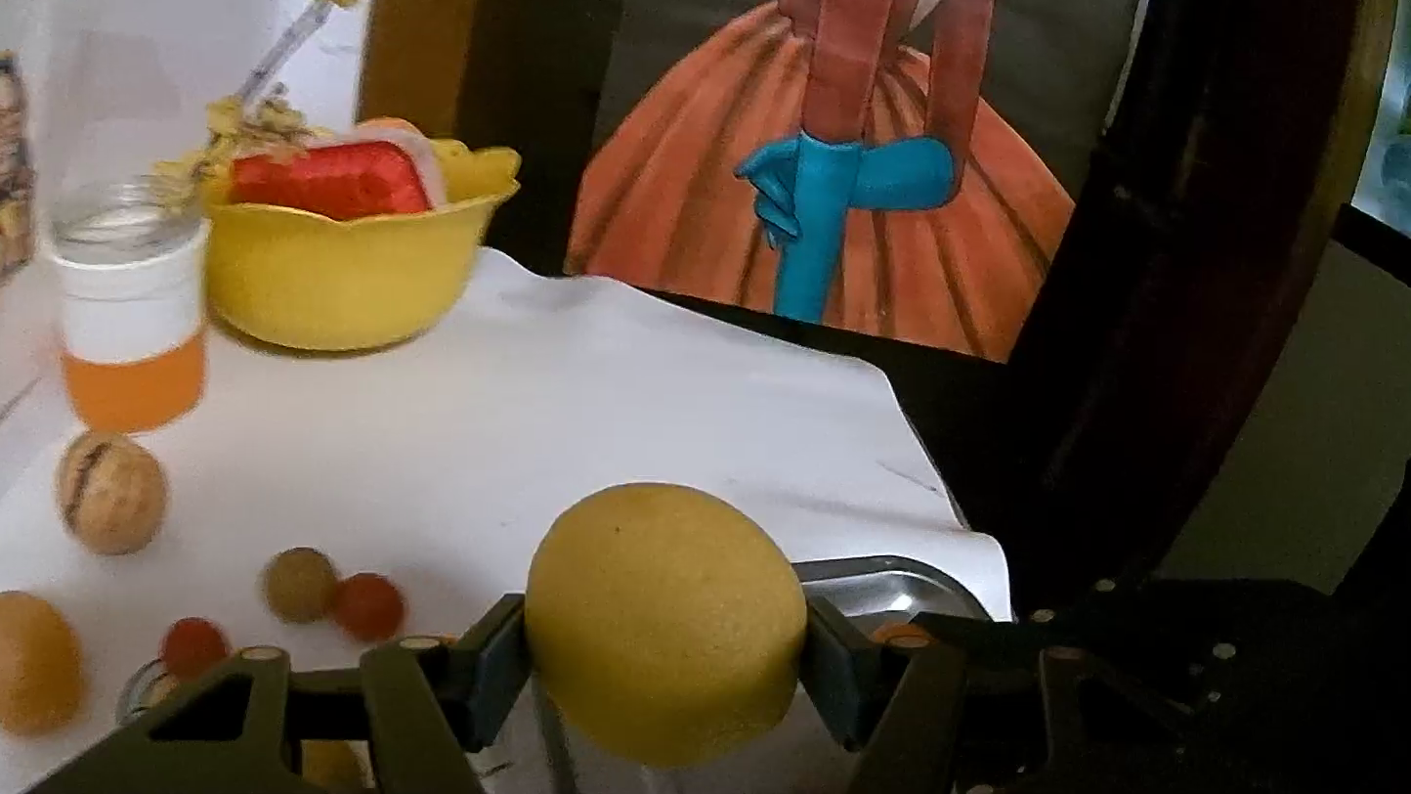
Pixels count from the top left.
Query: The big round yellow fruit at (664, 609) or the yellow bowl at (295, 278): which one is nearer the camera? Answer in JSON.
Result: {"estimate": "big round yellow fruit"}
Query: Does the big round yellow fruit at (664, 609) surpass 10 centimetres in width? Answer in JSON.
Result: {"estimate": false}
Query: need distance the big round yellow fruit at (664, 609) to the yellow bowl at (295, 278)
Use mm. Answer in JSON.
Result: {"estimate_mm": 291}
